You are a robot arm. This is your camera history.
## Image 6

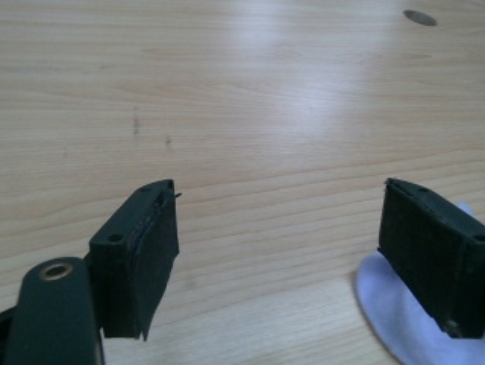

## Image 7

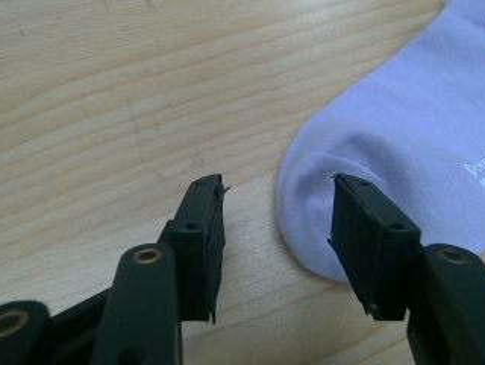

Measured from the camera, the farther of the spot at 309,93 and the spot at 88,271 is the spot at 309,93.
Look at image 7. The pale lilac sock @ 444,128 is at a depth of 13.9 centimetres.
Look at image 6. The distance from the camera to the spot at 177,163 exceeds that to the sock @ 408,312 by 4.6 centimetres.
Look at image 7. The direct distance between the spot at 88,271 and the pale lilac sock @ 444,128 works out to 15.3 centimetres.
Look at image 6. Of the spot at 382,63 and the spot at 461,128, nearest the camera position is the spot at 461,128.
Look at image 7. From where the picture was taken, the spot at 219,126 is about 13.9 centimetres away.
